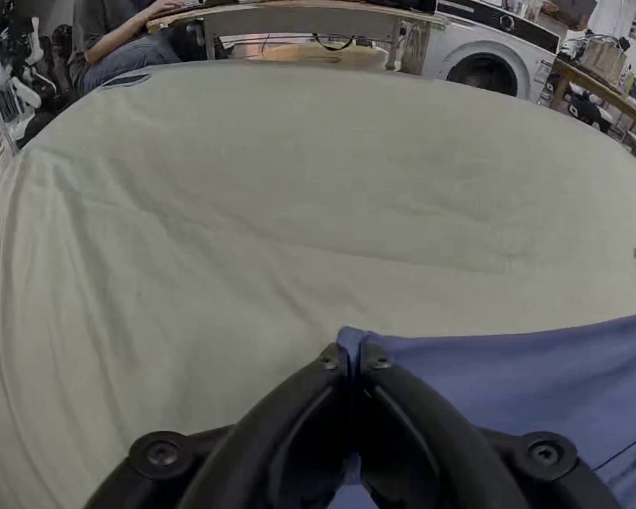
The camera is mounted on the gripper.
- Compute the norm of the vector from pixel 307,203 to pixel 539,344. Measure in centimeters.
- 23.1 centimeters
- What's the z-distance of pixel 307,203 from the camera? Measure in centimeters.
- 25.2 centimeters
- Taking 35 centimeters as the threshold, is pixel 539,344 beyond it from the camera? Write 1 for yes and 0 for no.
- 0
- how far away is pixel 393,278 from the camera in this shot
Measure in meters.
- 0.205 meters
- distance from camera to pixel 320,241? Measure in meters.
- 0.225 meters
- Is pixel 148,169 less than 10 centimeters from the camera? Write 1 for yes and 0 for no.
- 0
